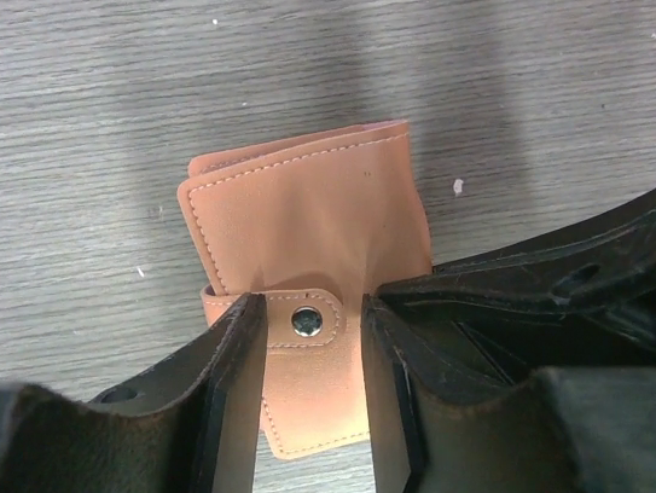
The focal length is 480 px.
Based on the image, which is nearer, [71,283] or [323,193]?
[323,193]

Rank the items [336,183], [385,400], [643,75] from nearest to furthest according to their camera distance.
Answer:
[385,400]
[336,183]
[643,75]

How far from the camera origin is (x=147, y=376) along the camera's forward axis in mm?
84

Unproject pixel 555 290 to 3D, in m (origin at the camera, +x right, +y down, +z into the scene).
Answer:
(0.040, 0.008, 0.083)

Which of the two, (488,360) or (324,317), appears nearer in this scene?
(488,360)

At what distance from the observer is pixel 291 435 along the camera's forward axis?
0.16 m

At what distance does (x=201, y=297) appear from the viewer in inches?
6.56

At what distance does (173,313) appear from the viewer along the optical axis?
167mm

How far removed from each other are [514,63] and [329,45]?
0.06 m

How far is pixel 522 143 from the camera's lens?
16.3cm

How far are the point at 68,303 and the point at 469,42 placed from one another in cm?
16.1

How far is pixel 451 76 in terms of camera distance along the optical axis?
0.16 metres

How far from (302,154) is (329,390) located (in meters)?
0.08

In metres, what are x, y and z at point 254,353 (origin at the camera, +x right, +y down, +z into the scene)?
(-0.019, 0.028, 0.122)

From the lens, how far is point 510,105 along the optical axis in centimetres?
16.0

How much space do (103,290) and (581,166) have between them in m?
0.17

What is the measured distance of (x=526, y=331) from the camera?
0.10m

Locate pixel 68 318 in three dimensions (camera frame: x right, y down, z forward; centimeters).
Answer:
(-9.1, 2.5, 16.4)

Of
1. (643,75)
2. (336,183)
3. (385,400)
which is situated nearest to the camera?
(385,400)

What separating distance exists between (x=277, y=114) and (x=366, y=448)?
132 mm

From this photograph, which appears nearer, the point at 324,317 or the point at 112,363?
the point at 324,317

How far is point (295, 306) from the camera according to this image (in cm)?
14.7

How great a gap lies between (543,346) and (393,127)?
7.1 cm
